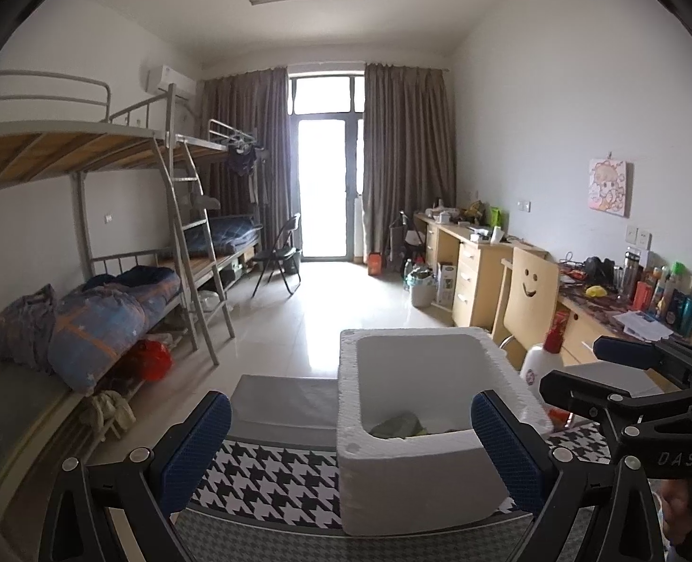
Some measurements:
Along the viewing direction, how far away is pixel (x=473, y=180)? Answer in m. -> I'd estimate 2.784 m.
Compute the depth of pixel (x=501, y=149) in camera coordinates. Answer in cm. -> About 211.7 cm.
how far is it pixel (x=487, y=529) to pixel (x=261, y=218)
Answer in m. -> ~3.502 m
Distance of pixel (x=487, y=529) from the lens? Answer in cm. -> 19.4 cm or so.
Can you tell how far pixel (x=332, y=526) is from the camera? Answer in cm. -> Maybe 21.9 cm.
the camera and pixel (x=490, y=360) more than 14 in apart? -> no
